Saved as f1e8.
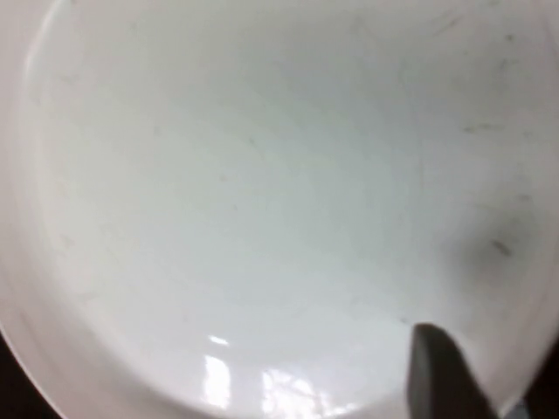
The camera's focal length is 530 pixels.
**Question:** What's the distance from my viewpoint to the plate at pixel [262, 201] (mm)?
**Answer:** 160 mm

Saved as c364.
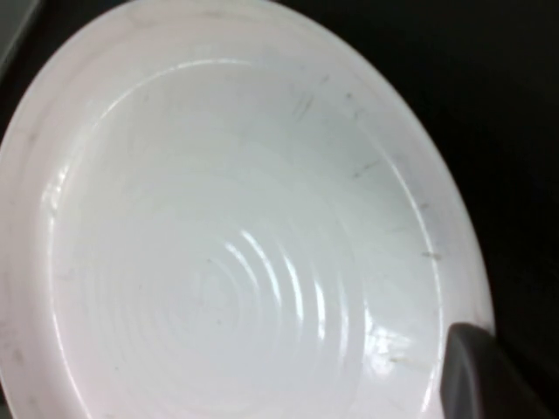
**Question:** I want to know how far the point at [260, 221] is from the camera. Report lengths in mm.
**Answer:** 180 mm

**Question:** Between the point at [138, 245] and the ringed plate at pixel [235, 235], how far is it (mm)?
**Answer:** 43 mm

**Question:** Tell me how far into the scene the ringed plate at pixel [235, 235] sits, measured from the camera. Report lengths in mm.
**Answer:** 183 mm

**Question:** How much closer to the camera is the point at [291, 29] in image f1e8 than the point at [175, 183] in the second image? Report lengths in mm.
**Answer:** 47 mm

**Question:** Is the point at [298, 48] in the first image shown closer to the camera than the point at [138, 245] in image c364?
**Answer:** Yes

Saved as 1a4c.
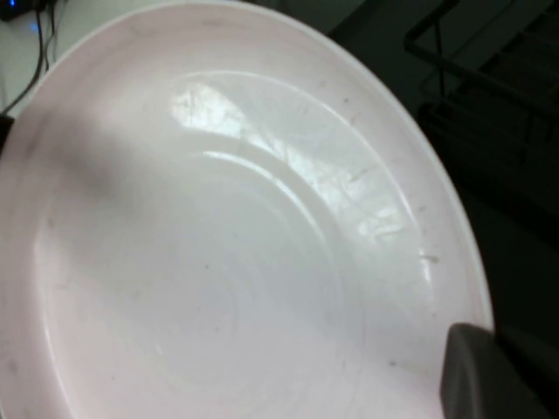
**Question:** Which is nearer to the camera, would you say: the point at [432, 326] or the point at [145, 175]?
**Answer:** The point at [432, 326]

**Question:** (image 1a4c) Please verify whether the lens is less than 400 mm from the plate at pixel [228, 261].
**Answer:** Yes

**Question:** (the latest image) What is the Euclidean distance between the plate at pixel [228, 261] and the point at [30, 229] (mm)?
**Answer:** 81 mm

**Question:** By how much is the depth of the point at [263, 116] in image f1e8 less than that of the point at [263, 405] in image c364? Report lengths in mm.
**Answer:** 24 mm

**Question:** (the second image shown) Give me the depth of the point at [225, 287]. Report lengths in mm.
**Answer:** 184 mm

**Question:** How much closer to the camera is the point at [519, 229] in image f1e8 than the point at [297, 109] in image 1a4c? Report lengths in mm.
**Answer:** 23 mm

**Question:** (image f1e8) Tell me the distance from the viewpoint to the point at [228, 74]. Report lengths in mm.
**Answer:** 158 mm

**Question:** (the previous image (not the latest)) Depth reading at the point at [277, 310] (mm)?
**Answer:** 176 mm

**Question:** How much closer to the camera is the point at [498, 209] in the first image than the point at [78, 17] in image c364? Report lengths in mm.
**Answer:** 204 mm

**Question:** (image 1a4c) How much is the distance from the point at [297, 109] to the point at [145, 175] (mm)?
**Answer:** 60 mm

